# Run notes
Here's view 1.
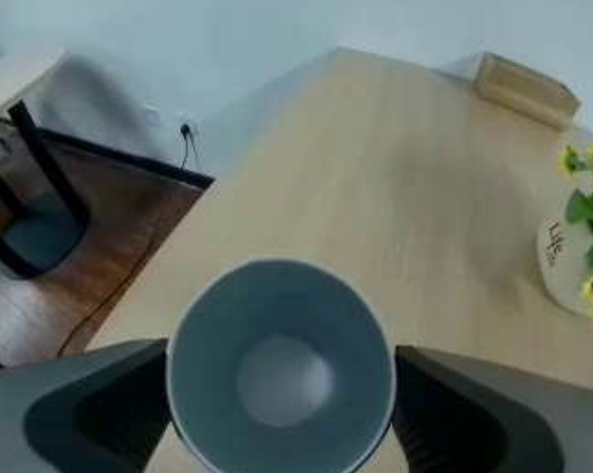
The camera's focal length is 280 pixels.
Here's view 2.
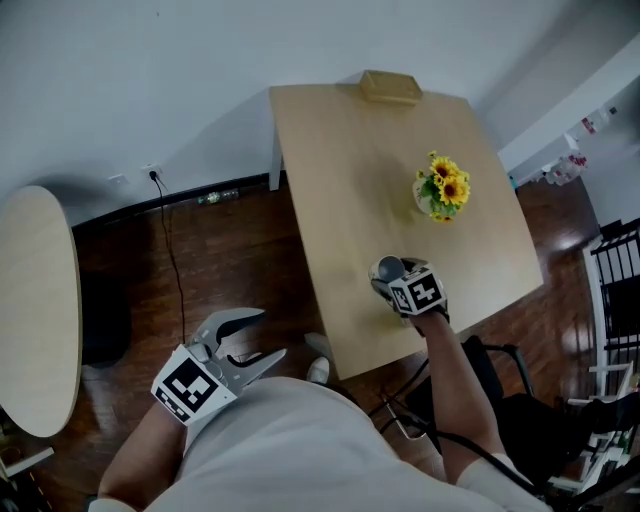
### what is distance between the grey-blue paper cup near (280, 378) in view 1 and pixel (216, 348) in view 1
1 inch

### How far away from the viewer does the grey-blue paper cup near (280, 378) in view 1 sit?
4 inches

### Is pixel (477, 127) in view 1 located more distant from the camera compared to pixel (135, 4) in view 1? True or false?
false

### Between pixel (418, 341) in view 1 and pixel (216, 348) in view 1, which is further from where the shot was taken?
pixel (418, 341) in view 1

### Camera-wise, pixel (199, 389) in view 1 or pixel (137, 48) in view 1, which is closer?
pixel (199, 389) in view 1

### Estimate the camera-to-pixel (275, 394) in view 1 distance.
4 inches

